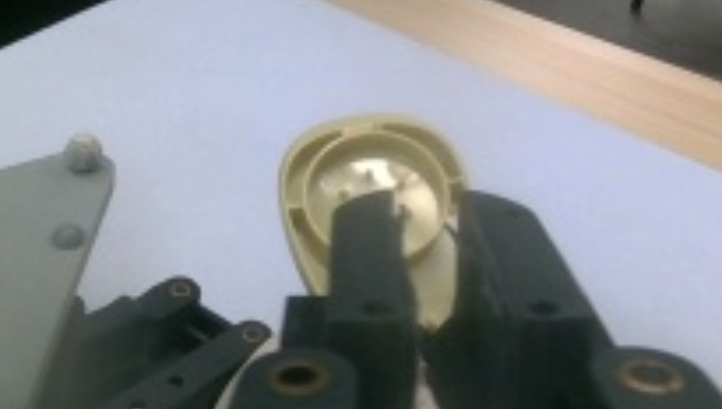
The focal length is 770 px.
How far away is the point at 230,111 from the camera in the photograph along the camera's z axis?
1.283 ft

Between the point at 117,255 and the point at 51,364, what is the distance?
255 mm

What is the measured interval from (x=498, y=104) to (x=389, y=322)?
0.320m

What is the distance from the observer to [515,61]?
455 millimetres

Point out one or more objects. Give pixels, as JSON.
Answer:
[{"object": "yellow flip lid", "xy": [371, 185]}]

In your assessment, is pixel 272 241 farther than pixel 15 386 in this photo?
Yes

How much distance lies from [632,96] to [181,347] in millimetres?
327

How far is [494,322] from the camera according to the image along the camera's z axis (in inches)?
3.26

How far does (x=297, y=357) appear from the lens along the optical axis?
0.235ft

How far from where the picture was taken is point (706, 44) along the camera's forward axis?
1.571 m

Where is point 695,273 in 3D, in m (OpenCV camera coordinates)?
(0.130, 0.027, 0.296)

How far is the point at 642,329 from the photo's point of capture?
10.93 inches

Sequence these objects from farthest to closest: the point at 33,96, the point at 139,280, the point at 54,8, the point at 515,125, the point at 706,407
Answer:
1. the point at 54,8
2. the point at 33,96
3. the point at 515,125
4. the point at 139,280
5. the point at 706,407

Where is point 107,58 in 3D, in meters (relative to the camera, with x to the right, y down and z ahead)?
(-0.145, -0.083, 0.436)

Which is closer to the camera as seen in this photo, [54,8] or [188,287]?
[188,287]

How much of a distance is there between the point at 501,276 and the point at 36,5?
836 mm

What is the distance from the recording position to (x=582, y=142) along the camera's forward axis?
1.175ft

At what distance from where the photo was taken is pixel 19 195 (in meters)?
0.110
